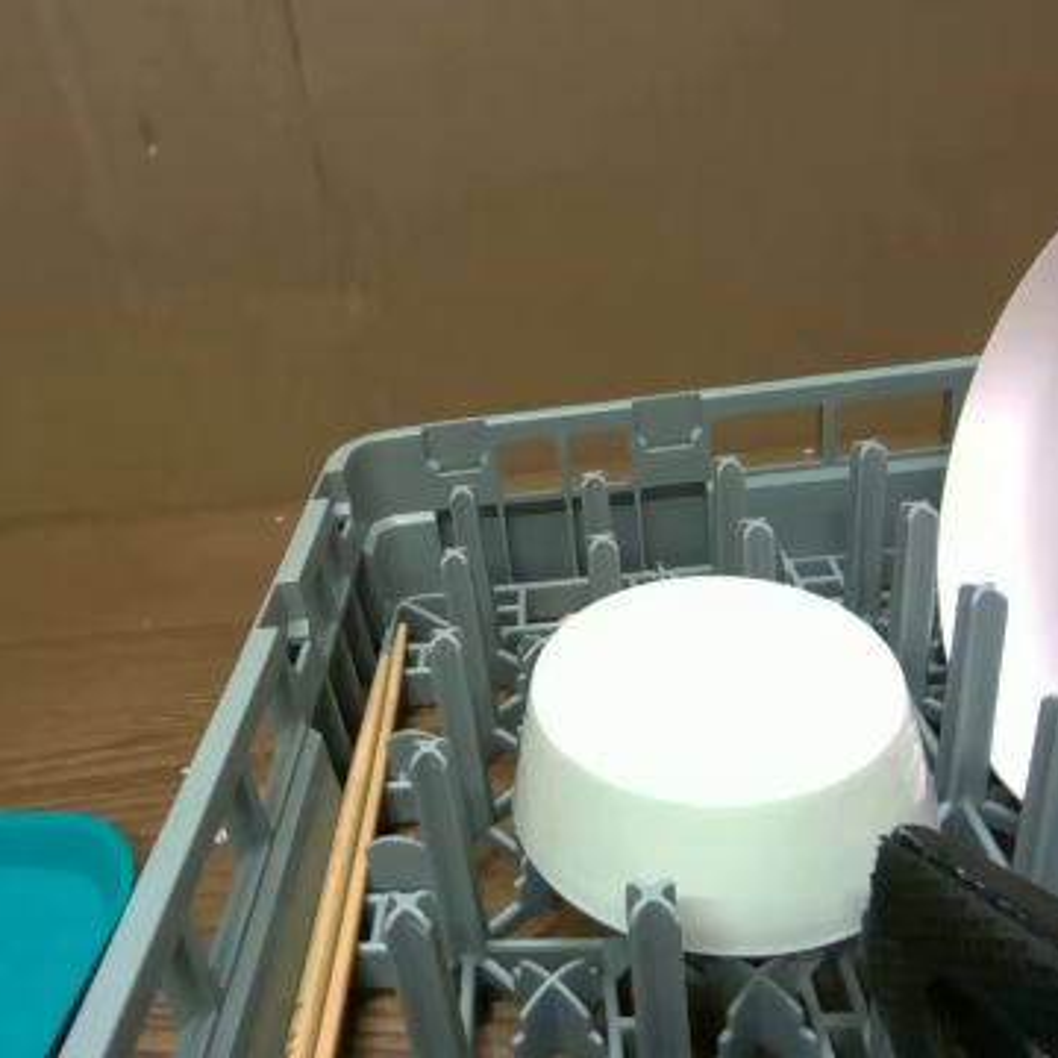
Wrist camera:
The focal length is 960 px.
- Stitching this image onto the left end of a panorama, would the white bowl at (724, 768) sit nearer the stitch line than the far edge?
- Yes
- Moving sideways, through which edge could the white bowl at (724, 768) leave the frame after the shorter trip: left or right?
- Right
